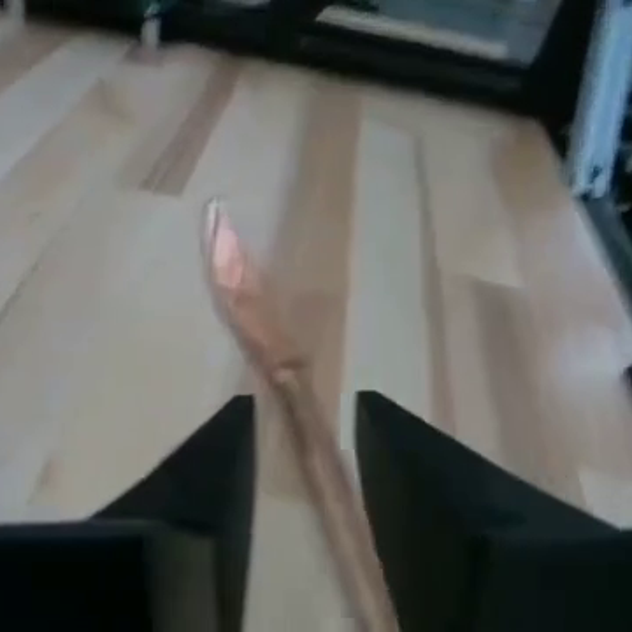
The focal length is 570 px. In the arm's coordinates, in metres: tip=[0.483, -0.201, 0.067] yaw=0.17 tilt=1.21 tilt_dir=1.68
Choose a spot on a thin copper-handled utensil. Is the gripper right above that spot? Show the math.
Thin copper-handled utensil: pixel (243, 299)
Where the gripper would land: (251, 590)
Offset right in the picture: about -0.007 m
Offset up in the picture: about 0.121 m
Picture right, in the arm's axes = (cos(yaw), sin(yaw)) = (cos(0.17), sin(0.17)) = (0.986, 0.169)
Picture up, in the arm's axes = (-sin(yaw), cos(yaw)) = (-0.169, 0.986)
Move = offset right * picture right + offset up * picture up = -0.007 * (0.986, 0.169) + 0.121 * (-0.169, 0.986) = (-0.027, 0.118) m
New position = tip + move = (0.483, -0.201) + (-0.027, 0.118) = (0.456, -0.083) m
Distance to move = sqrt((-0.027)^2 + 0.118^2) = 0.121 m
Lined up (within 0.02 m)? 0.121 >= 0.02, so no
